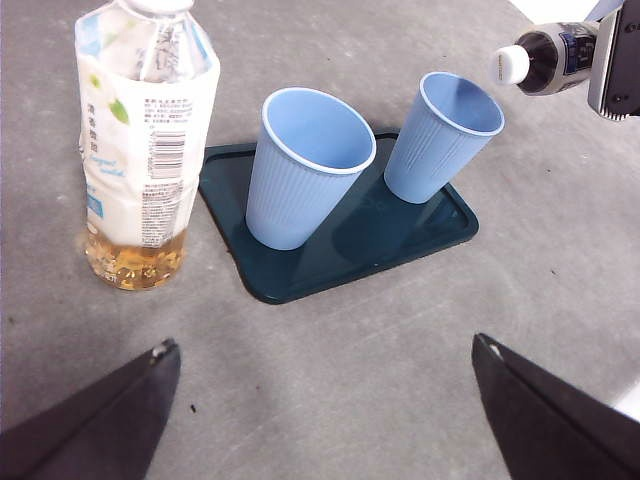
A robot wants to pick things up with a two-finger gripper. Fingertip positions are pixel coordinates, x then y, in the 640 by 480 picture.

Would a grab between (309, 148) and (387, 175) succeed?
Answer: Yes

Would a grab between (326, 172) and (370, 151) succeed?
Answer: No

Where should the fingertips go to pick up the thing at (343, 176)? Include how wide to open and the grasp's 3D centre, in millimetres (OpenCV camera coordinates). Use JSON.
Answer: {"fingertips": [[244, 158], [365, 190]], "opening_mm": 90, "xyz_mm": [-14, -47, 323]}

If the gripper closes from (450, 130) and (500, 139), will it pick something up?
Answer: Yes

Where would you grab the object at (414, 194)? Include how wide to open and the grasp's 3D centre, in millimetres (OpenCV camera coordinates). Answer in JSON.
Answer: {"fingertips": [[410, 94], [489, 146]], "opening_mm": 90, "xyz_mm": [117, -115, 436]}

